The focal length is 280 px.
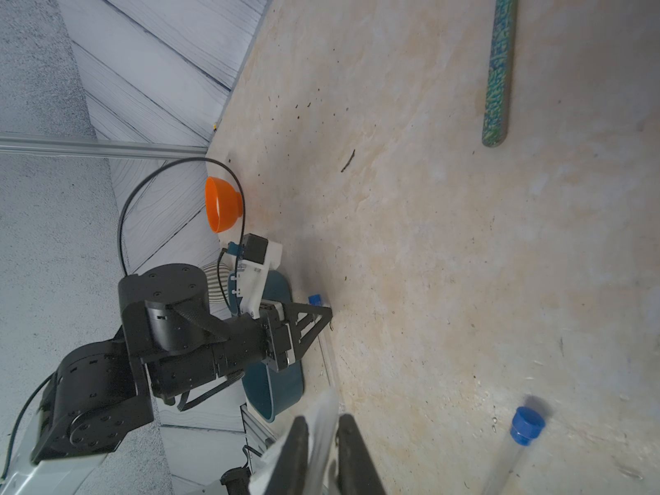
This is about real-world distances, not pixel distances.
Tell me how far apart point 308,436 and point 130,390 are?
23.6 centimetres

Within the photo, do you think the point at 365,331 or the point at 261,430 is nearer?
the point at 365,331

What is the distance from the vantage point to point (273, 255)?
1.051 ft

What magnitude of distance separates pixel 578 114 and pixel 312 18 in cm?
29.5

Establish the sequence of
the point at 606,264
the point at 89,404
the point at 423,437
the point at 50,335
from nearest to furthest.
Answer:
1. the point at 606,264
2. the point at 89,404
3. the point at 423,437
4. the point at 50,335

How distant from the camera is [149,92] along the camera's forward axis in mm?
565

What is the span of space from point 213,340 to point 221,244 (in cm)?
54.0

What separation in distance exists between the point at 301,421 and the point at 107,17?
0.591 meters

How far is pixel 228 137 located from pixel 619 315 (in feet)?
2.156

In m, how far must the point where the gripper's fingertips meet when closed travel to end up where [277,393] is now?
0.358

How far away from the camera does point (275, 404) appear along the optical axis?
40.4 centimetres

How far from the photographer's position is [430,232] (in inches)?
9.42

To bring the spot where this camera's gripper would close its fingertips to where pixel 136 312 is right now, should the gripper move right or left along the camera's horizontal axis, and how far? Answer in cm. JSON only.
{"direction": "left", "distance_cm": 15.8}

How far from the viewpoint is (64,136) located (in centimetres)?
61.2

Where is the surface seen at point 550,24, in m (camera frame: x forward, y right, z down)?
(0.164, 0.122, -0.115)

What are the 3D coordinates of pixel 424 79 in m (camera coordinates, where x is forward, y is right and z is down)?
(0.229, 0.074, -0.123)

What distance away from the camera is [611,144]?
0.149 metres

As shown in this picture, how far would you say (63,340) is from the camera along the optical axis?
57.5 centimetres

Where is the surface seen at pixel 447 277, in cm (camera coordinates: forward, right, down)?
(23.0, 9.7, 2.4)

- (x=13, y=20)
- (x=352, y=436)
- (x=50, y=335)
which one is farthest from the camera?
(x=50, y=335)

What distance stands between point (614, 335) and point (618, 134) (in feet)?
0.324

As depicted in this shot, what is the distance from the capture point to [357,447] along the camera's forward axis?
0.074 meters

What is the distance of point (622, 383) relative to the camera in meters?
0.152

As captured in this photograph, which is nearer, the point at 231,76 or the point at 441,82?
the point at 441,82

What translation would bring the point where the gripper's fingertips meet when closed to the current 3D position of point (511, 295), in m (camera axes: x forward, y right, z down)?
(0.100, 0.126, -0.024)

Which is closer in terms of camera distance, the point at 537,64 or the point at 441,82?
the point at 537,64

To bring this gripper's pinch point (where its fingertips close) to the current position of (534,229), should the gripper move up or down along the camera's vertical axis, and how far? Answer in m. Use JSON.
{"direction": "up", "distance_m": 0.066}
